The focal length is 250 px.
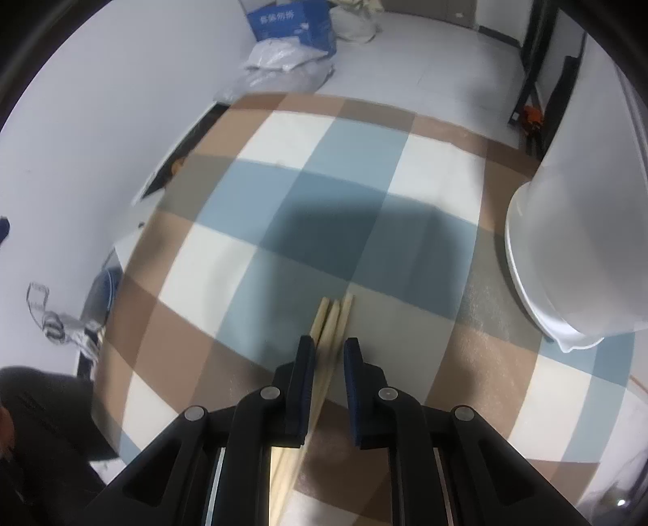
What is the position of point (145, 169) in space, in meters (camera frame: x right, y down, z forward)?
(-0.623, -0.380, 0.613)

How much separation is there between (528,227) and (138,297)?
24.2 centimetres

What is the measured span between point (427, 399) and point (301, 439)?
0.214 ft

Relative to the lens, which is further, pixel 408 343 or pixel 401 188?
pixel 401 188

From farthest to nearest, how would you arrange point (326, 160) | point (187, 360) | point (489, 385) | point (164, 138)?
point (164, 138), point (326, 160), point (187, 360), point (489, 385)

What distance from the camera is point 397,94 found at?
66.2cm

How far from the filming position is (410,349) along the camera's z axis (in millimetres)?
106

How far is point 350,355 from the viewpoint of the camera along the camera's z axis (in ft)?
0.31

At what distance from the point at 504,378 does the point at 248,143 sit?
8.57 inches

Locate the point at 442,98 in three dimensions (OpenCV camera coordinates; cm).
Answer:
(39.9, -63.9, 63.3)

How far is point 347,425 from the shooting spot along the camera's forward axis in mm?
100

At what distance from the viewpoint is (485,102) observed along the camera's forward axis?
0.61 m

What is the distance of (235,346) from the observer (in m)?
0.12

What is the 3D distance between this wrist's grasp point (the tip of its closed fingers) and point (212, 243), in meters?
0.09

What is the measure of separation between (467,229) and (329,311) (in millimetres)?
85

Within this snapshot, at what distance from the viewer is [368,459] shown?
0.308 feet

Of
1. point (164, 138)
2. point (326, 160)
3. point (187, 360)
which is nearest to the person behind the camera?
point (187, 360)

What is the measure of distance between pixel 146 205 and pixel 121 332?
650 mm

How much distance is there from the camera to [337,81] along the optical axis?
28.63 inches

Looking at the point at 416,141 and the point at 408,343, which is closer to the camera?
the point at 408,343

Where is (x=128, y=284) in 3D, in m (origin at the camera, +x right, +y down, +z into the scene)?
(-0.150, 0.003, 0.142)

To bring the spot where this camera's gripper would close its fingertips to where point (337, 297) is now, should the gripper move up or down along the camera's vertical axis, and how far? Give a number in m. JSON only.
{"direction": "up", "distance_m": 0.029}

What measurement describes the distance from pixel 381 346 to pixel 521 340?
0.07m

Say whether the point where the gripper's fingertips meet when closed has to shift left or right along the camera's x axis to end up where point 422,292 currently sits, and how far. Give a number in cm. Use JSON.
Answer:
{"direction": "right", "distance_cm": 4.3}

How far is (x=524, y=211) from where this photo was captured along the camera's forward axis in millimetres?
101

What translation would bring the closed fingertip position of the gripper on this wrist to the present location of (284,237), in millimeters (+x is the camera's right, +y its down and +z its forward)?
(-25, -60, 2)

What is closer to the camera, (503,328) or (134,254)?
(503,328)
